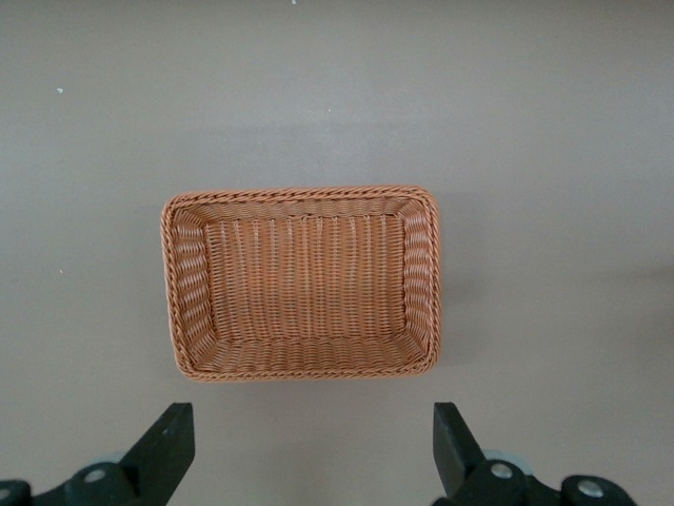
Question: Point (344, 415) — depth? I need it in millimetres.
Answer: 581 mm

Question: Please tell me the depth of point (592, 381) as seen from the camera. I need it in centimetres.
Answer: 57.8 cm

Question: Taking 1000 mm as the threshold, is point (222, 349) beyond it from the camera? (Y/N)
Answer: N

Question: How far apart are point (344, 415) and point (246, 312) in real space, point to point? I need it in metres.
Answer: 0.203 m

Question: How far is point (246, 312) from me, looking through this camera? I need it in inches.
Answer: 22.3 in

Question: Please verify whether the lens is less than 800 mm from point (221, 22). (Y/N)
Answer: Y

